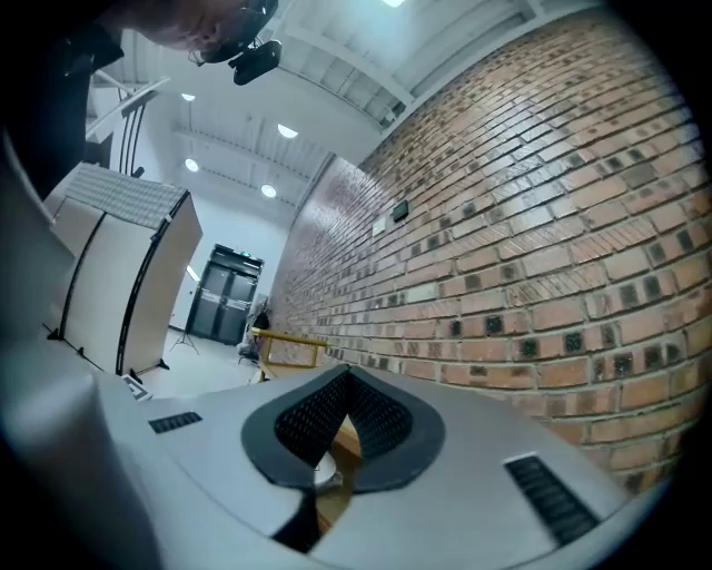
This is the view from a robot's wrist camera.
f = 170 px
- the spot at (444, 155) depth: 59 cm
- range to the spot at (355, 125): 120 cm
- nearest pick (the spot at (431, 203), the spot at (269, 164)): The spot at (431, 203)
- closest to lens, the spot at (258, 347) or the spot at (276, 164): The spot at (258, 347)
- Euclidean the spot at (258, 347)–the spot at (444, 155): 436 cm
